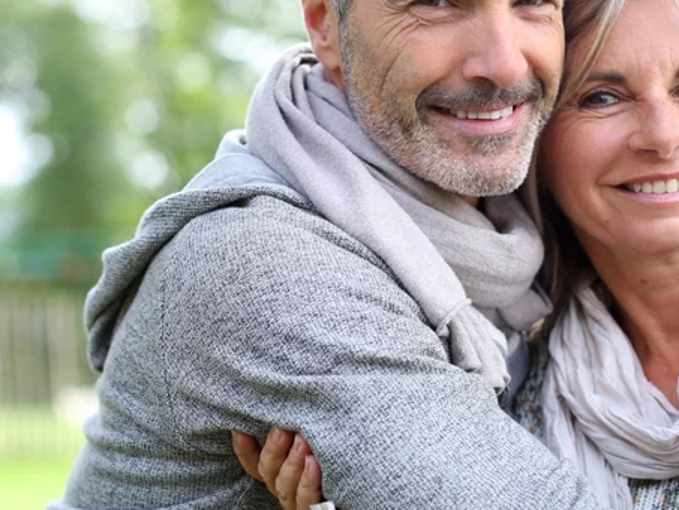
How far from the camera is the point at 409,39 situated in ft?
8.77

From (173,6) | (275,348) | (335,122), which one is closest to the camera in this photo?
(275,348)

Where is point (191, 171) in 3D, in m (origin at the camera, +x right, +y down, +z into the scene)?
(-2.74, -1.55, 24.83)

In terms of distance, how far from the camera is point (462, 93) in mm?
2646

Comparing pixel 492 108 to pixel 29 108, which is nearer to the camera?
pixel 492 108

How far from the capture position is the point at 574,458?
8.95 feet

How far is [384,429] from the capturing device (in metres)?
2.18

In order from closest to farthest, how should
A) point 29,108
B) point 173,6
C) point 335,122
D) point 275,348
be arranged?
1. point 275,348
2. point 335,122
3. point 173,6
4. point 29,108

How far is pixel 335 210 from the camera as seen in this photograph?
8.13ft

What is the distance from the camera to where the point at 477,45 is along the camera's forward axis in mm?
2646

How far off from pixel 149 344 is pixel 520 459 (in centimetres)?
75

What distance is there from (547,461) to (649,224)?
2.23ft

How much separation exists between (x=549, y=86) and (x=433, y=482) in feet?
3.13

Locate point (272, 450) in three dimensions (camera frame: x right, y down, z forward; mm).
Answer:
(-117, 342, 2319)

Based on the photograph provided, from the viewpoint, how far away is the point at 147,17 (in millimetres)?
26709

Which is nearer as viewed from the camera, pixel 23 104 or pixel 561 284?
pixel 561 284

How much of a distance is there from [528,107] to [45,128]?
27.7 metres

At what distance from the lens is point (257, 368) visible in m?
2.29

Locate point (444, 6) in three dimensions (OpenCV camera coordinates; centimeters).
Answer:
(21, -50, 267)

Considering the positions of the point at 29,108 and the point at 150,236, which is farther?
the point at 29,108

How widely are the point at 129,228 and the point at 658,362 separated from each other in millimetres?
27021

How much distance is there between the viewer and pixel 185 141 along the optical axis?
26.1 m

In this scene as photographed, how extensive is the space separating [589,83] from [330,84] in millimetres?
560
